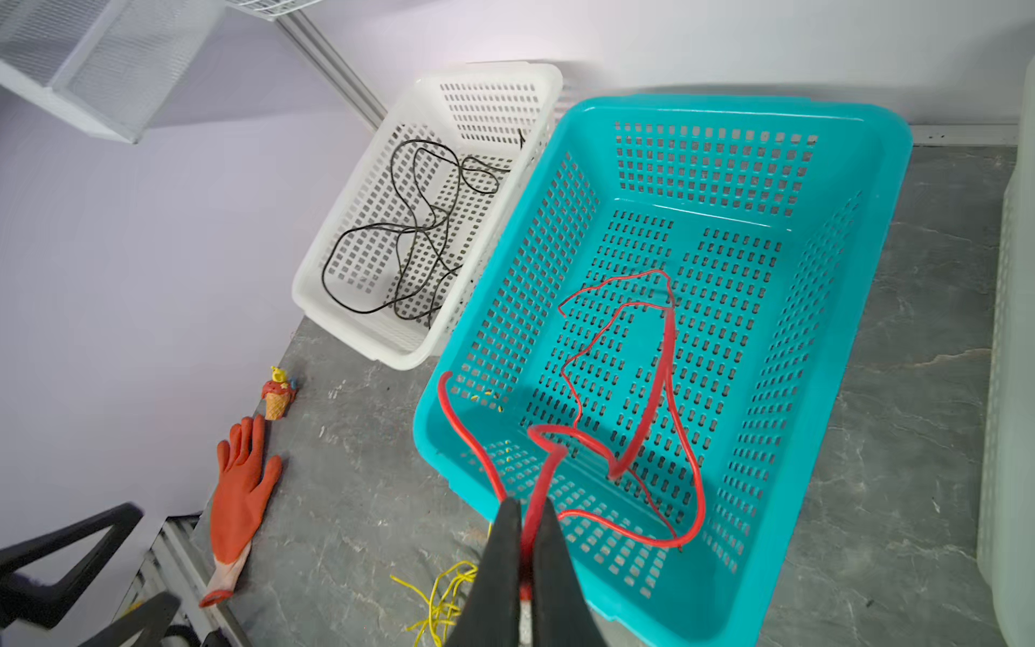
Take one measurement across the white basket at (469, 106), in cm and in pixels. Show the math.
True size ≈ 35.2 cm
Edges: (352, 346), (495, 63)
Apparent size = √((495 − 352)² + (346 − 63)²) = 317 px
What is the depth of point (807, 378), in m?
0.21
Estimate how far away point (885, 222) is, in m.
0.22
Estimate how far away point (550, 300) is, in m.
0.39
